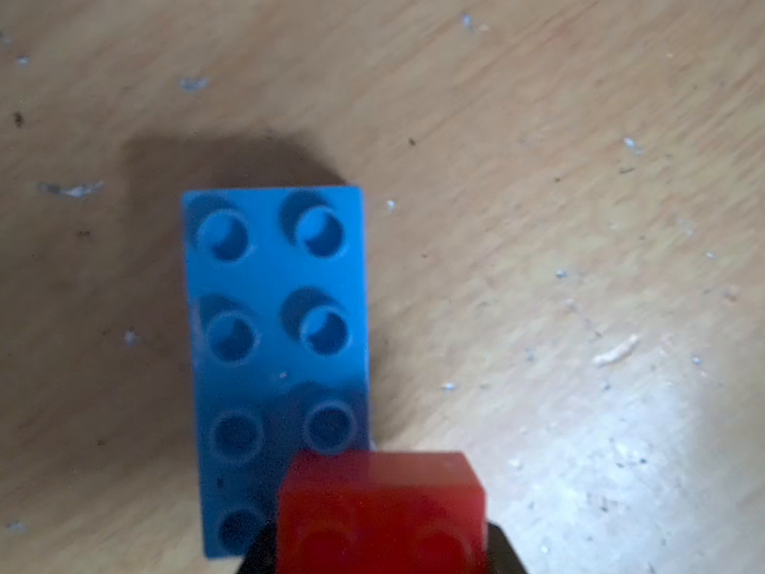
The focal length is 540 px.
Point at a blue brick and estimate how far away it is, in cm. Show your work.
Location: (273, 242)
Endpoints: (193, 375), (368, 366)
Span in pixels = √((368 - 193)² + (375 - 366)²) = 175 px
Physical span ≈ 3.0 cm
Distance = focal length · physical span / span in pixels = 540 · 3.0 / 175 = 9.3 cm
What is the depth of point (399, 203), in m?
0.114
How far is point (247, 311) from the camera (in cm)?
9.2
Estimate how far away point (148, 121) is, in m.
0.110
